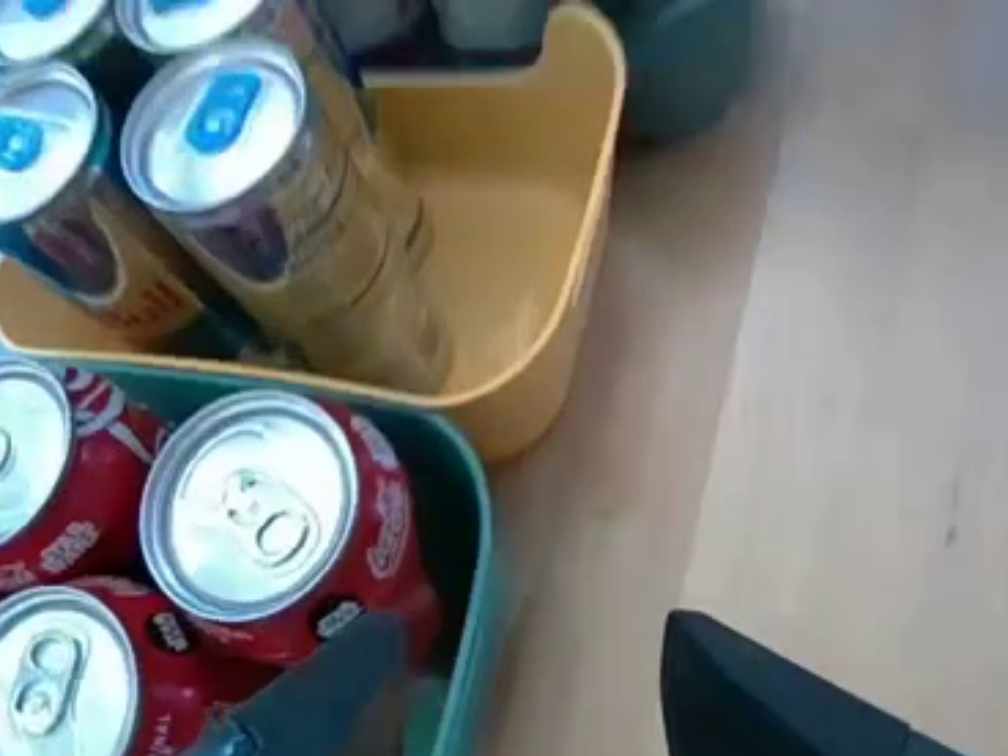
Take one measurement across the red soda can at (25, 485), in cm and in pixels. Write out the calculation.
Actual size ≈ 5.6 cm
Edges: (0, 589), (53, 374)
Size in the image = √((53 − 0)² + (589 − 374)²) = 221 px
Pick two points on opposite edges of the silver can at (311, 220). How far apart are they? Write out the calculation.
Actual size ≈ 4.8 cm
Edges: (219, 278), (363, 189)
Size in the image = √((363 − 219)² + (278 − 189)²) = 169 px
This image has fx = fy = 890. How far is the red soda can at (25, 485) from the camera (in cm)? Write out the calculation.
Depth = focal length × actual size / size in the image = 890 × 5.6 / 221 = 22.6 cm
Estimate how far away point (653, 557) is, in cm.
29.2
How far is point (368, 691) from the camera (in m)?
0.084
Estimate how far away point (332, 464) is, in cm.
20.4
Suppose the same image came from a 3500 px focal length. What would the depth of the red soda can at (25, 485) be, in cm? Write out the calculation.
Depth = focal length × actual size / size in the image = 3500 × 5.6 / 221 = 88.7 cm
